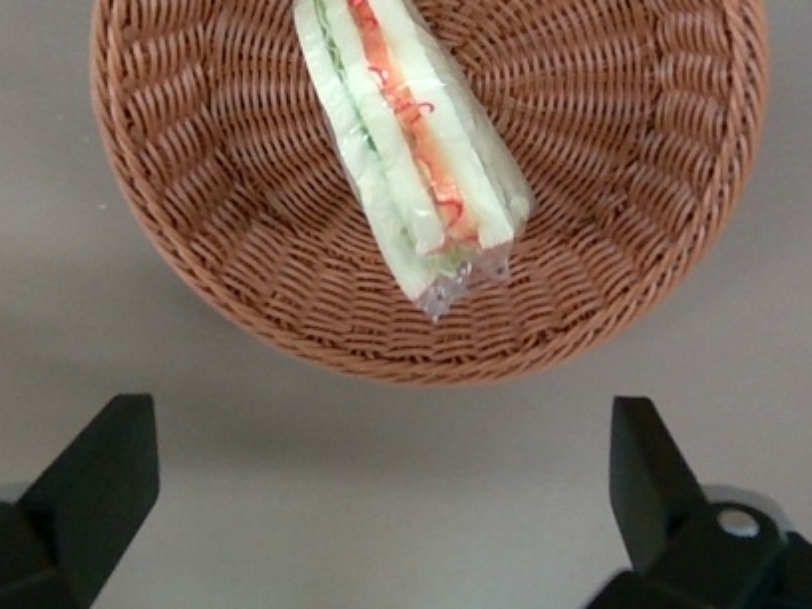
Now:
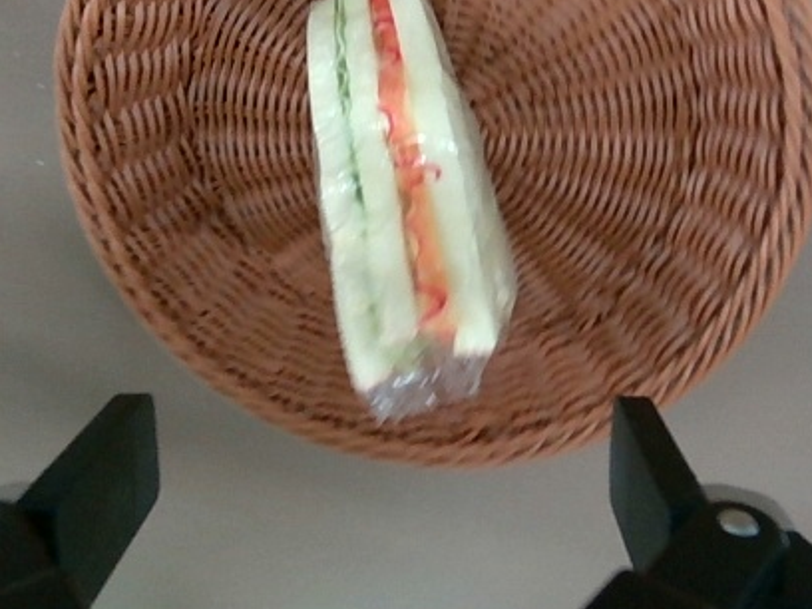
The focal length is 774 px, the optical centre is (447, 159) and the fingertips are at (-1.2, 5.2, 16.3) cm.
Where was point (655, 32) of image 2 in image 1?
out of view
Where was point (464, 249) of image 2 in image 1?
[467, 161]
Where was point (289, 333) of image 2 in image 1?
[351, 296]
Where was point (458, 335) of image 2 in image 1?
[480, 230]
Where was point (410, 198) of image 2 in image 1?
[414, 133]
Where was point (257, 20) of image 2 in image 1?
[253, 31]
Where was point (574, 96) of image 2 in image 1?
[538, 21]
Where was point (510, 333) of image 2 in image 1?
[542, 243]
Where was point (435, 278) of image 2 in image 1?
[449, 191]
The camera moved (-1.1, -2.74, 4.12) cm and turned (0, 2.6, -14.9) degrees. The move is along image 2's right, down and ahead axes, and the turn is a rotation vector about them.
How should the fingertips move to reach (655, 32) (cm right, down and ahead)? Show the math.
In image 1: out of view, so can't triangulate
Depth by eye ≈ 31.1 cm
Right of the camera = (x − centre x) × depth ÷ focal length = (655 − 447) × 31.1 ÷ 774 = 8.4 cm
Down from the camera = (y − centre y) × depth ÷ focal length = (32 − 159) × 31.1 ÷ 774 = -5.1 cm
From the fingertips = (right, down, depth) − fingertips = (8.4, -5.1, 31.1) − (-1.2, 5.2, 16.3) = (9.6, -10.3, 14.8) cm
Between the fingers? no
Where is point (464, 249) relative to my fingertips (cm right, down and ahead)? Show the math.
In image 1: (467, 161)
Lens distortion: small
With the camera's turn undone = (467, 161) rotated by (0, -2.6, 14.9) degrees = (431, 162)
Shift in y = 162 − 249 = -87 px
Pixels from centre = 162 − 159 = 3 px
Depth = (focal length × move down − pixels from centre × move ahead) ÷ shift = (774 × (-2.74) − 3 × 4.12) ÷ (-87) = (-2120.76 − 12.36) ÷ (-87) = -2133.12 ÷ (-87) = 24.5 cm
Right of the camera = (x − centre x) × depth ÷ focal length = (464 − 447) × 24.5 ÷ 774 = 0.5 cm
Down from the camera = (y − centre y) × depth ÷ focal length = (249 − 159) × 24.5 ÷ 774 = 2.8 cm
From the fingertips = (right, down, depth) − fingertips = (0.5, 2.8, 24.5) − (-1.2, 5.2, 16.3) = (1.7, -2.4, 8.2) cm
Between the fingers? no
